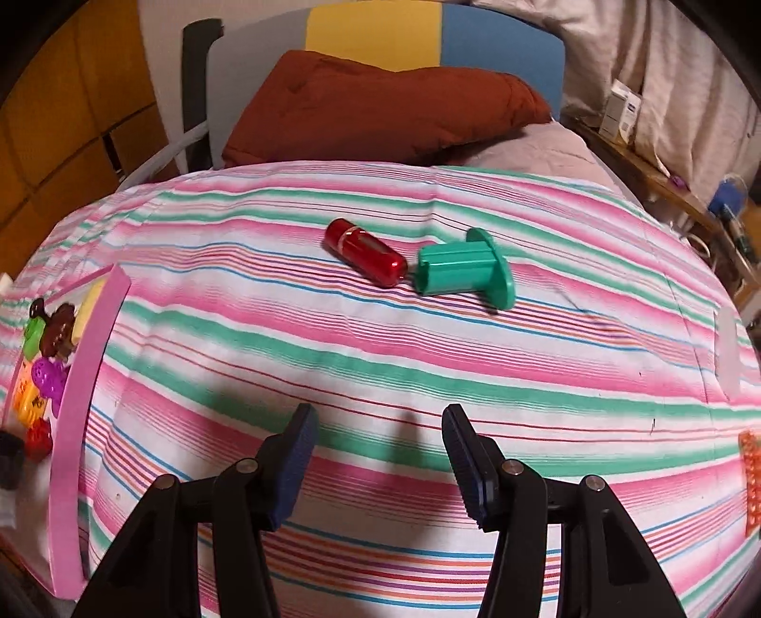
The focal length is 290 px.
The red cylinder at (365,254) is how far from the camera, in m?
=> The depth is 0.200 m.
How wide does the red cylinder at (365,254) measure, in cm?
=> Approximately 2.6 cm.
